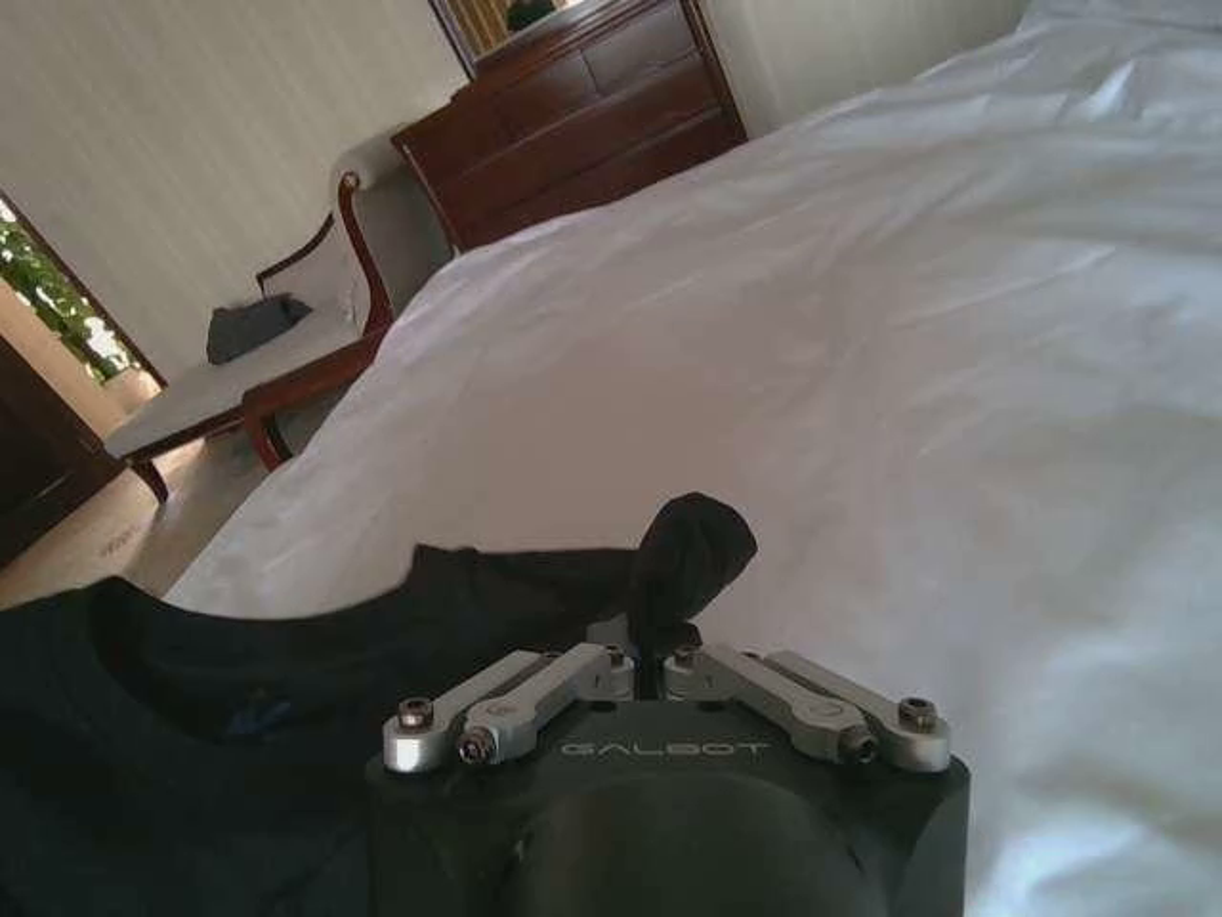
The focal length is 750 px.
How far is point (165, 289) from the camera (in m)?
3.663
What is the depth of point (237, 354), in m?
3.369
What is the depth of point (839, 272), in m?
0.617
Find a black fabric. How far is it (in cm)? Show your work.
Location: (239, 329)
Edges: (207, 343), (295, 298)
Apparent size = sqrt((295 - 207)^2 + (343 - 298)^2) = 99 px
Actual size: about 45.0 cm
Depth = focal length * actual size / apparent size = 750 * 45.0 / 99 = 340.9 cm
